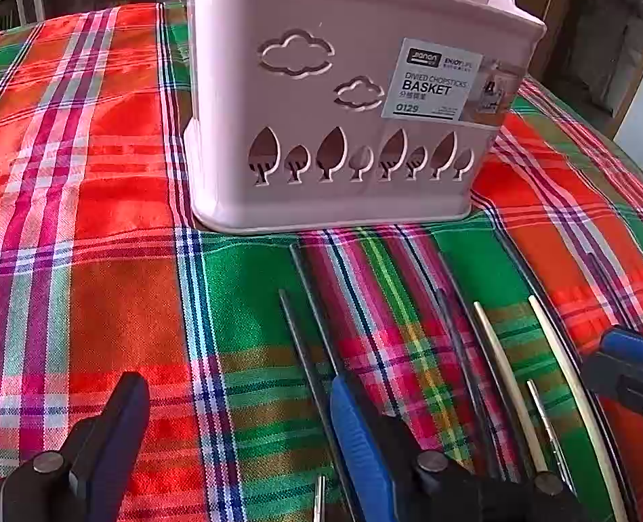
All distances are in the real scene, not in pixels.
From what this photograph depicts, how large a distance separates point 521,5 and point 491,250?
5.262ft

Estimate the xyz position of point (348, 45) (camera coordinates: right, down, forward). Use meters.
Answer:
(0.012, -0.073, 0.129)

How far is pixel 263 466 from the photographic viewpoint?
11.5cm

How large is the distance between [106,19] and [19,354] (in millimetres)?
387

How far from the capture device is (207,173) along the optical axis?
16.5 cm

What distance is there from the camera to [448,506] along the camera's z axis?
2.51 inches

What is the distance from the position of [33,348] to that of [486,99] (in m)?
0.206

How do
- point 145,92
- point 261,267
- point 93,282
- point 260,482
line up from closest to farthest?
1. point 260,482
2. point 93,282
3. point 261,267
4. point 145,92

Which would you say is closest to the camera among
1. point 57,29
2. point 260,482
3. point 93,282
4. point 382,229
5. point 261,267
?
point 260,482

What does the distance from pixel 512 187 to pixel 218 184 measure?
0.180 metres

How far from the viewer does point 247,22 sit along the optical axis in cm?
11.3

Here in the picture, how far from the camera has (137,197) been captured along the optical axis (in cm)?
17.4

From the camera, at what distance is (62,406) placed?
109 millimetres

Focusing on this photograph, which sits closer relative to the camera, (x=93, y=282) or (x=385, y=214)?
(x=93, y=282)

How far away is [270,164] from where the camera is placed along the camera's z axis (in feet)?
0.533

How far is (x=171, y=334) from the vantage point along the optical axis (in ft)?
0.446

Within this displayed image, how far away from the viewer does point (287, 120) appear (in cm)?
14.7

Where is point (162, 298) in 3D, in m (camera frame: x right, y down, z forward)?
(-0.058, 0.014, 0.144)

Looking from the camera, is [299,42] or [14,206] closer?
[299,42]

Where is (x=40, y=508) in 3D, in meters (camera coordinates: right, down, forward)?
(-0.046, 0.043, 0.050)

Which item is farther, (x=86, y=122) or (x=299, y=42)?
(x=86, y=122)

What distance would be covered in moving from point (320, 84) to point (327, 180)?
47mm
